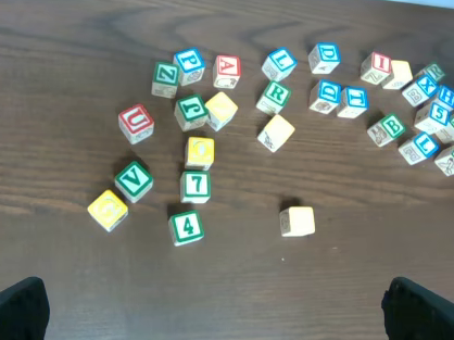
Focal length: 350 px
<question>In the photo, is the yellow block at (200, 145) right or left of the wooden block at (108, 210)?</question>
<answer>right</answer>
<question>Is the yellow block at (200, 145) small enough across to fit between gripper fingers set to 2 inches? Return a boolean.</question>
<answer>True</answer>
<question>In the camera image, is the yellow block at (200, 145) up or down from the wooden block at (108, 210)?</question>
<answer>up</answer>
<question>So the gripper opens to 0.6 inches. Is the wooden block at (108, 210) narrow enough for it? Return a boolean.</question>
<answer>False</answer>
